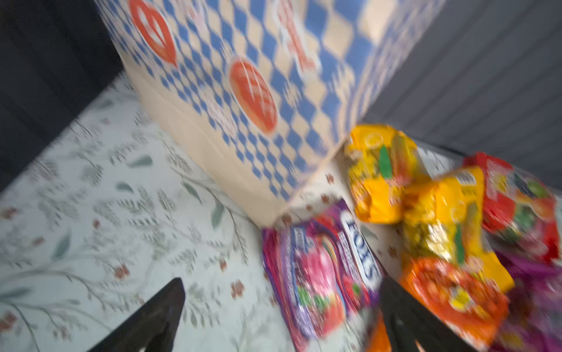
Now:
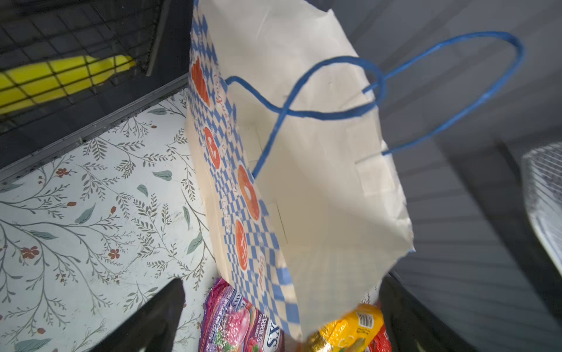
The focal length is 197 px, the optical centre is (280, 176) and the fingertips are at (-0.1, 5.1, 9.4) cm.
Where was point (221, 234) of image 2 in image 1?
[236, 165]
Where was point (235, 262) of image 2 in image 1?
[262, 153]
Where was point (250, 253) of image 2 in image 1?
[266, 66]
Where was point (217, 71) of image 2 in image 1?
out of view
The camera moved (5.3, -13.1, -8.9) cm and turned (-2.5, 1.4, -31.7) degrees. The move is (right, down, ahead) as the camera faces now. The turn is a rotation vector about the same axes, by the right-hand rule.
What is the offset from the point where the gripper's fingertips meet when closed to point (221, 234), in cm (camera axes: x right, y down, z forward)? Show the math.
Same point in image 1: (236, 165)
Lens distortion: small
With the camera's turn undone = (236, 165) rotated by (2.5, -1.4, 31.7) degrees = (246, 134)
Parallax in y = 134 - 234 = -100 px
Pixels from centre = 134 - 176 = -42 px
Depth = (focal length * move down - pixels from centre * move ahead) / parallax = (197 * (-13.1) - (-42) * (-8.9)) / (-100) = (-2580.7 - 373.8) / (-100) = -2954.5 / (-100) = 29.5 cm
Right of the camera ~ -8.8 cm
Down from the camera ~ 8.2 cm
Offset = (right, down, depth) - fingertips = (-8.8, 8.2, 29.5) - (-0.1, 5.1, 9.4) = (-8.7, 3.1, 20.1) cm
Between the fingers? no
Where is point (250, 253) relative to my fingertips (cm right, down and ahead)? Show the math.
Same point in image 1: (266, 66)
Lens distortion: small
With the camera's turn undone = (266, 66) rotated by (2.5, -1.4, 31.7) degrees = (325, 63)
Parallax in y = 63 - 253 = -190 px
Pixels from centre = 63 - 176 = -113 px
Depth = (focal length * move down - pixels from centre * move ahead) / parallax = (197 * (-13.1) - (-113) * (-8.9)) / (-190) = (-2580.7 - 1005.7) / (-190) = -3586.4 / (-190) = 18.9 cm
Right of the camera ~ -2.9 cm
Down from the camera ~ 7.0 cm
Offset = (right, down, depth) - fingertips = (-2.9, 7.0, 18.9) - (-0.1, 5.1, 9.4) = (-2.8, 1.9, 9.5) cm
Between the fingers? no
